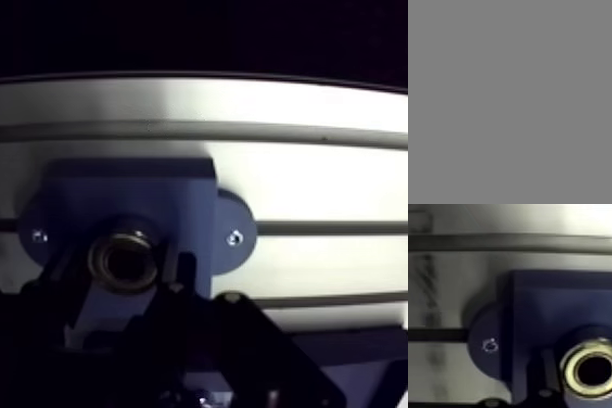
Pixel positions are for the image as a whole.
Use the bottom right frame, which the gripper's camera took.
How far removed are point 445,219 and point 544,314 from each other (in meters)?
0.063

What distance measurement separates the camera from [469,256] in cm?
18.6

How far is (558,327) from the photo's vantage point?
0.176 meters

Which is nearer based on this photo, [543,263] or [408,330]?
[543,263]

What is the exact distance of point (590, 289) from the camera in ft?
0.555

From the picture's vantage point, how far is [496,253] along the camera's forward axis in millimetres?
186

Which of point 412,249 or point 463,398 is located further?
point 463,398

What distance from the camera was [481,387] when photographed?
0.217 metres

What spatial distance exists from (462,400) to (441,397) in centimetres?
1.3

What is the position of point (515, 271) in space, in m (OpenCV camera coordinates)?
(0.003, -0.016, 0.185)

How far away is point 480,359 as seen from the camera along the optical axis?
19.7 cm

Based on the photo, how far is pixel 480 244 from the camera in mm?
189

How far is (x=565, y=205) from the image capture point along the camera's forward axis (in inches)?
6.93

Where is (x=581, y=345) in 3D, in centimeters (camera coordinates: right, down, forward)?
(3.2, 1.7, 17.0)

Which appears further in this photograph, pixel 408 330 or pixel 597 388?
pixel 408 330

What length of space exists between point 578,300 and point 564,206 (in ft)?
0.146

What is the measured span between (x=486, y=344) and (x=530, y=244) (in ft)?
0.177

